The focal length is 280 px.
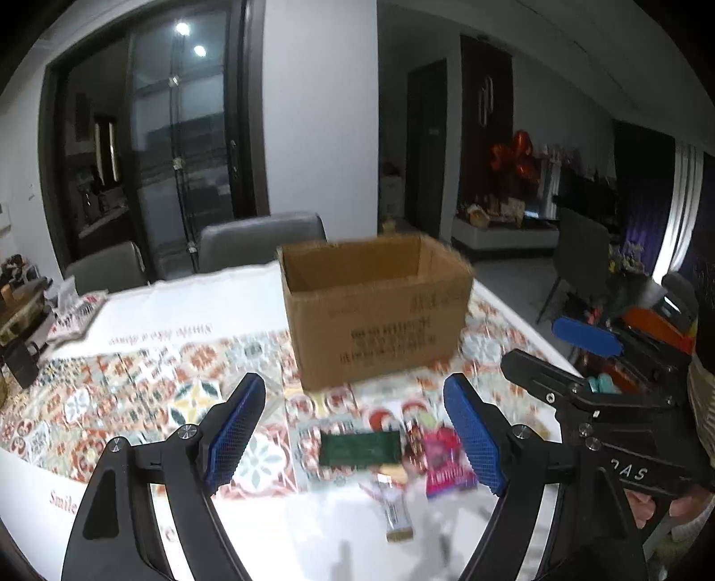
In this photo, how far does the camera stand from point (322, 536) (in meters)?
0.195

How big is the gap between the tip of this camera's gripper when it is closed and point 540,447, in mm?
90

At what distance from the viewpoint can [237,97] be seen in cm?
102.8

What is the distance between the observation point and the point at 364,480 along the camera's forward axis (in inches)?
9.78

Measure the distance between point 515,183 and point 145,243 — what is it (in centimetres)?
315.8

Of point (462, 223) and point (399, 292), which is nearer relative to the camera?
point (399, 292)

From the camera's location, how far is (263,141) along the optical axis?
3.738 ft

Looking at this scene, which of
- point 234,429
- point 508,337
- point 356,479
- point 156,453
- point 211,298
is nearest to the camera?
point 156,453

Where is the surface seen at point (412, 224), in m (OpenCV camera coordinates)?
(0.769, -1.045, 3.465)

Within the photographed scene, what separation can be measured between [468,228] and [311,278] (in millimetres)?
2254

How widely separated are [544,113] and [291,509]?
146.23 inches

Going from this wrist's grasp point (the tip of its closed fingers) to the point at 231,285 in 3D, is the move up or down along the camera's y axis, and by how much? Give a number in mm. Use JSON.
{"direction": "up", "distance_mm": 78}

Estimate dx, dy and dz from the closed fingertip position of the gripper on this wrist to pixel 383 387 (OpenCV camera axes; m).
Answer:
(0.040, 0.080, 0.234)

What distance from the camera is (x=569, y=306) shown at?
5.394ft

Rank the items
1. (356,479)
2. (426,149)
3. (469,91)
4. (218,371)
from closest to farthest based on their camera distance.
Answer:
(356,479)
(218,371)
(469,91)
(426,149)

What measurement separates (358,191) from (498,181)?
1.818m

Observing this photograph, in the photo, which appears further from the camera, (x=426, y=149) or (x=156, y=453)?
(x=426, y=149)

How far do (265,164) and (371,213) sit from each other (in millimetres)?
649

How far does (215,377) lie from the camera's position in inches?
14.59

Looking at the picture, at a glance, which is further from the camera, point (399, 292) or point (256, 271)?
point (256, 271)

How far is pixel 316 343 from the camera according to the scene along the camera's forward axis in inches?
12.01

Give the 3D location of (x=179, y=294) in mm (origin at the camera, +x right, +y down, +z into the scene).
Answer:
(-435, -23, 585)

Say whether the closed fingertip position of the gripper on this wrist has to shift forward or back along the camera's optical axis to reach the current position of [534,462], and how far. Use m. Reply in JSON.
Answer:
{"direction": "back", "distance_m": 0.069}

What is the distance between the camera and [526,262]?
2509mm

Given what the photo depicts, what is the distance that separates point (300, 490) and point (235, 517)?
80mm

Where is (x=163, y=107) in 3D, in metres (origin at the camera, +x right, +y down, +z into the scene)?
(-1.033, -1.063, 0.925)

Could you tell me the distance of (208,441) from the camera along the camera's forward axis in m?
0.072
